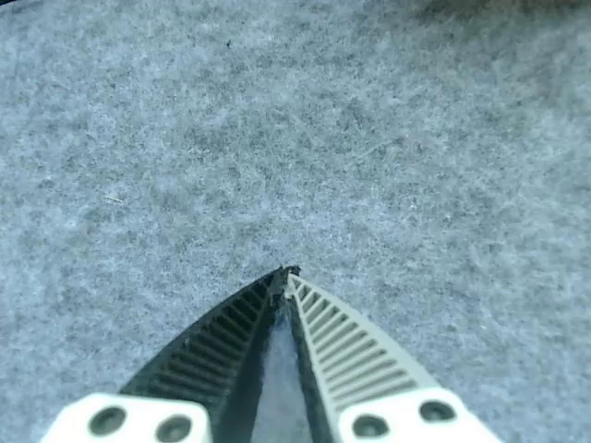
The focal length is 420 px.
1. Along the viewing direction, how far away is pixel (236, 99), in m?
0.137 m
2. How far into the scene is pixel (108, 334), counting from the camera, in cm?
14.0 cm
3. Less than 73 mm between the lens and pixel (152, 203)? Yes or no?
no
